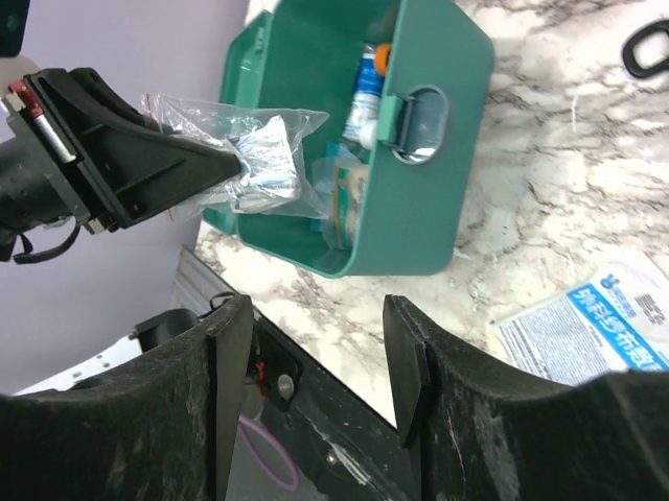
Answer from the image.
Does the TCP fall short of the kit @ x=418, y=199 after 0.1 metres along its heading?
Yes.
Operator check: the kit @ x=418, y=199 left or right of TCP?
right
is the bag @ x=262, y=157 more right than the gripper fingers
No.
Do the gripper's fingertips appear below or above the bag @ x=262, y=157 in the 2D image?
Below.
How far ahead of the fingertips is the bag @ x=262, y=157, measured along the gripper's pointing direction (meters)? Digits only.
0.133
